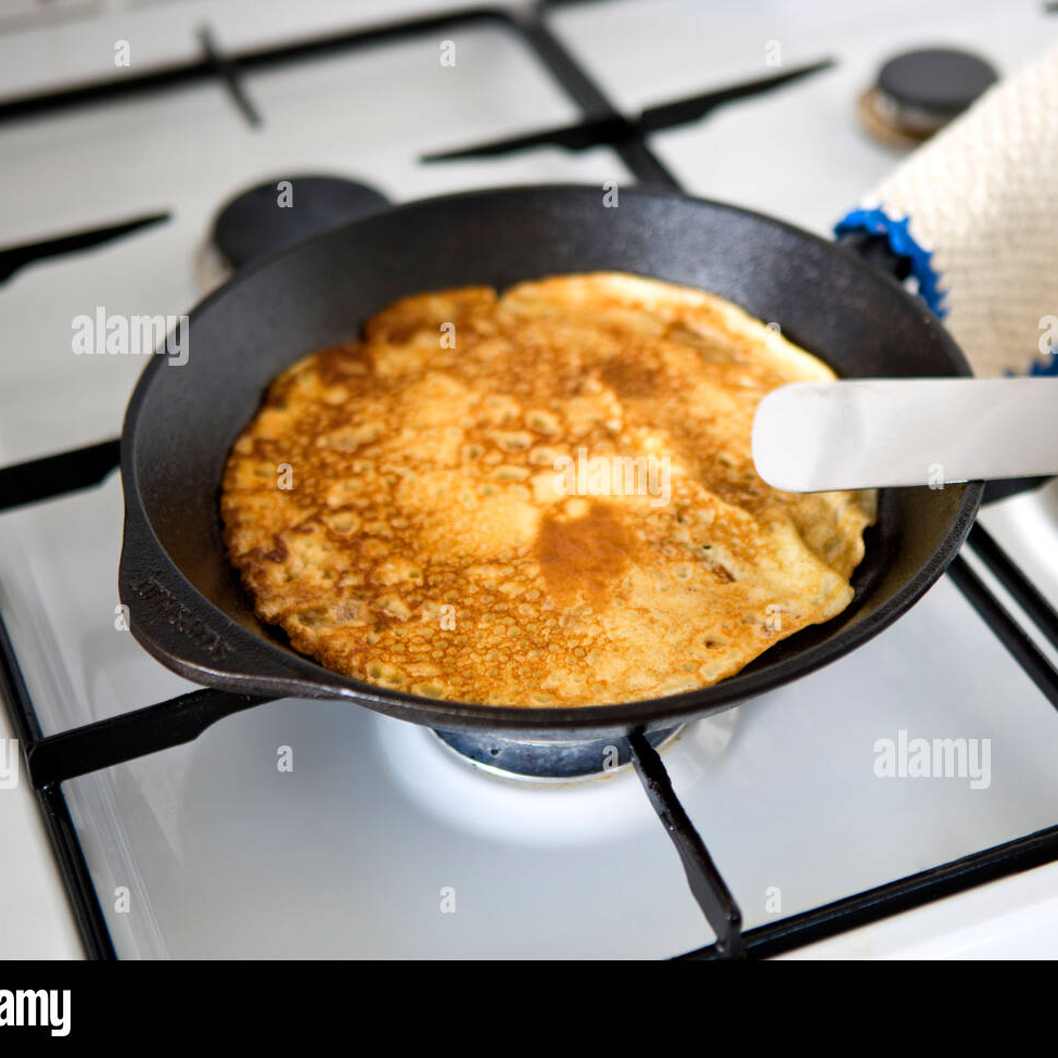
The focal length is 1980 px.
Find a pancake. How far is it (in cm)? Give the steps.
Location: (536, 498)
Edge pixels: (220, 498), (875, 493)
Size in the image = √((875 - 220)² + (498 - 493)²) = 655 px
Real size ≈ 18.5 cm
Depth = focal length · real size / size in the image = 1980 · 18.5 / 655 = 55.9 cm
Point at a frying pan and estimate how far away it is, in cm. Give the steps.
Location: (499, 255)
Edge pixels: (126, 474), (958, 354)
Size in the image = √((958 - 126)² + (474 - 354)²) = 841 px
Real size ≈ 24.5 cm
Depth = focal length · real size / size in the image = 1980 · 24.5 / 841 = 57.7 cm
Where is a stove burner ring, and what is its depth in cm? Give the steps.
Location: (547, 755)
Edge pixels: (432, 733), (680, 733)
Size in the image = 680 - 432 = 248 px
Real size ≈ 6.5 cm
Depth = focal length · real size / size in the image = 1980 · 6.5 / 248 = 51.9 cm
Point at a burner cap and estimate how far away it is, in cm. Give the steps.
Location: (288, 215)
Edge pixels: (212, 238), (381, 192)
Size in the image = √((381 - 212)² + (238 - 192)²) = 175 px
Real size ≈ 5.8 cm
Depth = focal length · real size / size in the image = 1980 · 5.8 / 175 = 65.6 cm
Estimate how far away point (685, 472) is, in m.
0.57
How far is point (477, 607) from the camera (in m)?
0.53
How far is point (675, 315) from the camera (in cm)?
61.5
